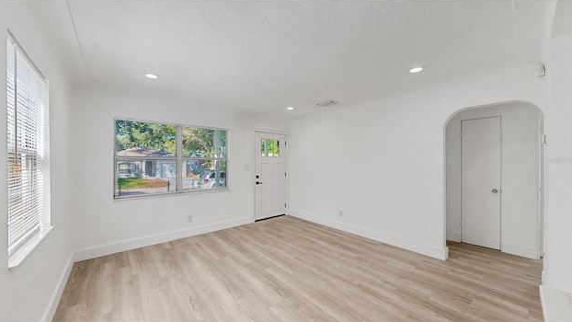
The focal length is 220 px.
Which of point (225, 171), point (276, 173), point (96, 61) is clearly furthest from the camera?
point (276, 173)

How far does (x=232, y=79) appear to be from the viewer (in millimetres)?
2896

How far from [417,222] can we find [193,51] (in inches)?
146

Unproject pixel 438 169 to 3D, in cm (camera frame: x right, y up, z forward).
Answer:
(215, -12, 317)

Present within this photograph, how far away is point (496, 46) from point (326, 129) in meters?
2.87

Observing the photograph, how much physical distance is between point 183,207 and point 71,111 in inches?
82.1

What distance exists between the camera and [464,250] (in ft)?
11.1

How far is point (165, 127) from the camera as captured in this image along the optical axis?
3.83 meters

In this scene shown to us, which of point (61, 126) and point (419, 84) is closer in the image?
point (61, 126)

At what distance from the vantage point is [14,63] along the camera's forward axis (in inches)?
53.7

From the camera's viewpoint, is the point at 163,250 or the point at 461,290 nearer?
the point at 461,290

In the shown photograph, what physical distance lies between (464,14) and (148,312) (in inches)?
140

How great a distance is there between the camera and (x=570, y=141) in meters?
1.49

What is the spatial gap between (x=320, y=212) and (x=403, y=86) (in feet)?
9.45

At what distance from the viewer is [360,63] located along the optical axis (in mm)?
2456

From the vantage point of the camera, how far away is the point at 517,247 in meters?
3.22

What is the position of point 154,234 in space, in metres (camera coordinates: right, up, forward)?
(-2.17, -1.21, 3.67)

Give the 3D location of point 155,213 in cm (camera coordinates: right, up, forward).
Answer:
(-217, -88, 369)

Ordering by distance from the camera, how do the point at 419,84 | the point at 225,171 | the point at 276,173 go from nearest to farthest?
the point at 419,84 < the point at 225,171 < the point at 276,173

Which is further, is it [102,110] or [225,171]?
[225,171]

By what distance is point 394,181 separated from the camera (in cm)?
366

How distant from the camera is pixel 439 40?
2018mm

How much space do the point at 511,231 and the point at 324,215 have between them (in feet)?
9.51
